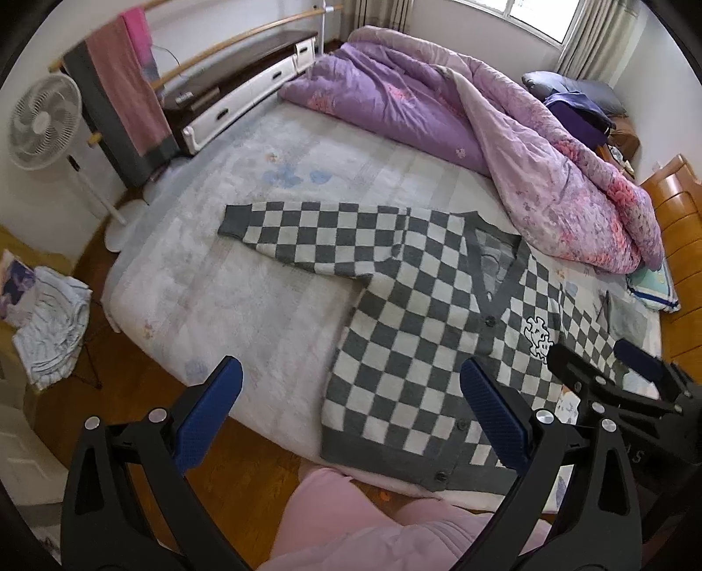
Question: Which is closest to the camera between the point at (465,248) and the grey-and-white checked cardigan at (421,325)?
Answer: The grey-and-white checked cardigan at (421,325) is closer to the camera.

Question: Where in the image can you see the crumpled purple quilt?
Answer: (483,132)

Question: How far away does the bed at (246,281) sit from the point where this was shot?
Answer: Depth: 0.561 metres.

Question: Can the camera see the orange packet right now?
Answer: no

